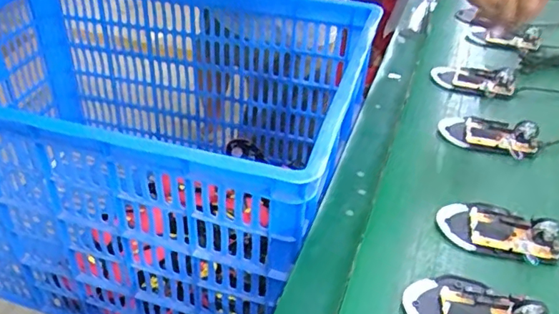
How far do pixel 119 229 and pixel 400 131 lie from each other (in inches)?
14.95

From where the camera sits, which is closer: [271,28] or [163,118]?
[271,28]

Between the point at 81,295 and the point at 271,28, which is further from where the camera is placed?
the point at 271,28

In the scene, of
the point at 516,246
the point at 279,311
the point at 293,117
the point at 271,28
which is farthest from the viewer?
the point at 293,117

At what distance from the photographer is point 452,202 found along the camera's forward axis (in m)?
0.563

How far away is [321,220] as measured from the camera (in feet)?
1.783

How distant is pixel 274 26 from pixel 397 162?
38.4cm

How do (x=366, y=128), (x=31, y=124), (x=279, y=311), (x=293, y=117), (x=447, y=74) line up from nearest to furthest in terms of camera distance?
(x=279, y=311) → (x=31, y=124) → (x=366, y=128) → (x=447, y=74) → (x=293, y=117)

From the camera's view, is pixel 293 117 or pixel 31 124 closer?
pixel 31 124

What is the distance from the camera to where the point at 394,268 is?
0.493 m

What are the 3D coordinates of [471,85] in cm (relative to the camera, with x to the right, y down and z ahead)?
(26.6, -9.9, 75.7)

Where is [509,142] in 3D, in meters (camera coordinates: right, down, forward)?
(0.269, -0.016, 0.641)

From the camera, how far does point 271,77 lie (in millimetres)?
950

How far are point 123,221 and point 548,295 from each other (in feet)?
1.485

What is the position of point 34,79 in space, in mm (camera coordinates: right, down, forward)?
(-503, -159, 1034)

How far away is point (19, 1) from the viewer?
926mm

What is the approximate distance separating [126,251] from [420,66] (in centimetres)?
50.1

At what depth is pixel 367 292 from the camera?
469 millimetres

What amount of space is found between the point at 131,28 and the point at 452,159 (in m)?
0.630

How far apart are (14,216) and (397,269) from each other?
1.657ft

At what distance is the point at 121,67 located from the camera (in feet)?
3.372

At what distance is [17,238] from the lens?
70.3 cm

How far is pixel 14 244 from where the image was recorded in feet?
2.343
